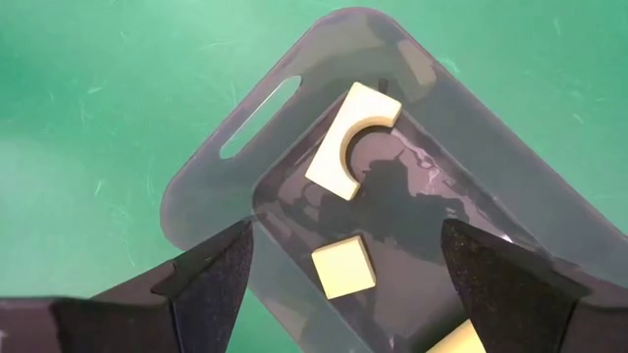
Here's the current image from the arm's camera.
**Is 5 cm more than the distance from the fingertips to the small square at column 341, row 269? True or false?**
False.

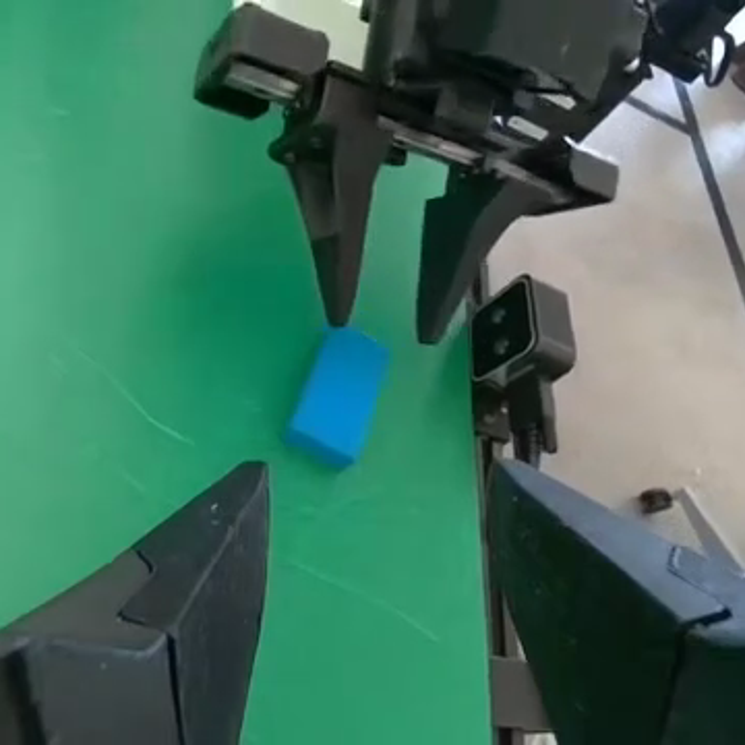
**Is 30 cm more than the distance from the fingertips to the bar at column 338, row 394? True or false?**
True.

